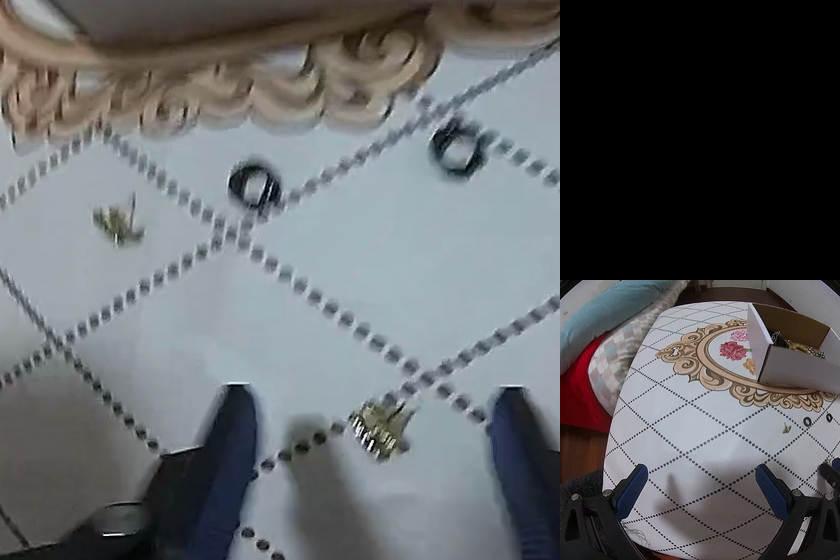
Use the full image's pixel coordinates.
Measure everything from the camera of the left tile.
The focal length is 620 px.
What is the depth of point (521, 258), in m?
0.144
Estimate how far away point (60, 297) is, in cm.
16.8
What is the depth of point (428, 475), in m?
0.135
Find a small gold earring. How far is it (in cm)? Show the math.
Position in the image: (381, 427)
Endpoints: (360, 445), (407, 404)
Size in the image = √((407 - 360)² + (445 - 404)²) = 62 px
True size ≈ 1.5 cm
Depth = focal length × true size / size in the image = 620 × 1.5 / 62 = 15.0 cm
